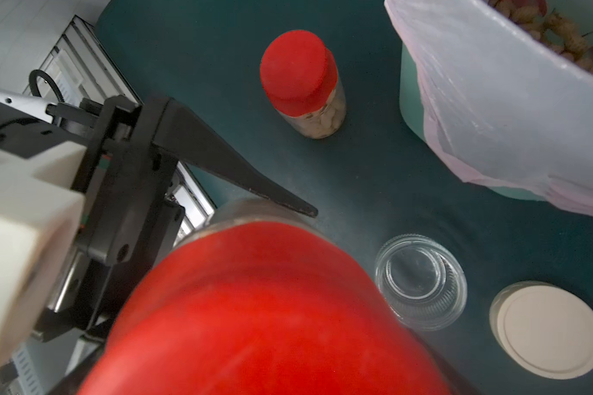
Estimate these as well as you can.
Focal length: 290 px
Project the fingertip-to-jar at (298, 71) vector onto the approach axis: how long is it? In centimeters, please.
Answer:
About 21.8 cm along the axis.
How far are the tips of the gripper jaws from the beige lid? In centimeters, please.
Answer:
33.9 cm away.
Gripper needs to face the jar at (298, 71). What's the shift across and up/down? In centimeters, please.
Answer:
Adjust 3.4 cm to the right and 5.4 cm up.
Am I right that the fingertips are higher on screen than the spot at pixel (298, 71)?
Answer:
No.
